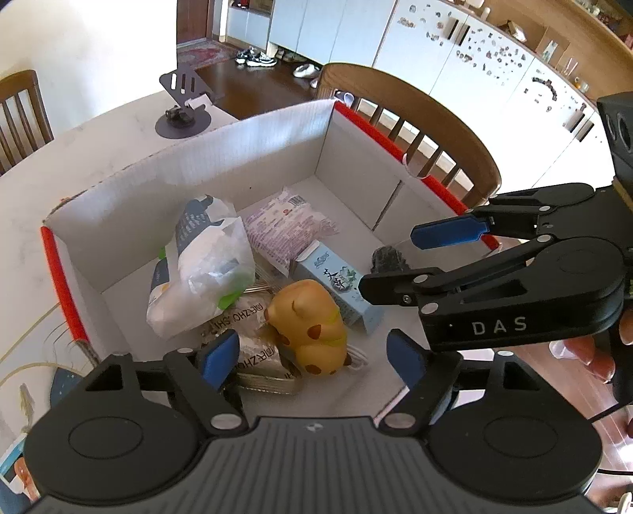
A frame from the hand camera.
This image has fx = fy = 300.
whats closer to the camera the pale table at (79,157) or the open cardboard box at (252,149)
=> The open cardboard box.
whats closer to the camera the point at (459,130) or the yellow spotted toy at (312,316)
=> The yellow spotted toy at (312,316).
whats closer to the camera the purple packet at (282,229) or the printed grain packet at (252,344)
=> The printed grain packet.
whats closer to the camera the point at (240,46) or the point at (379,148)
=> The point at (379,148).
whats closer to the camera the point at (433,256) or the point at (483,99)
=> The point at (433,256).
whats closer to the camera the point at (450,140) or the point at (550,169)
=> The point at (450,140).
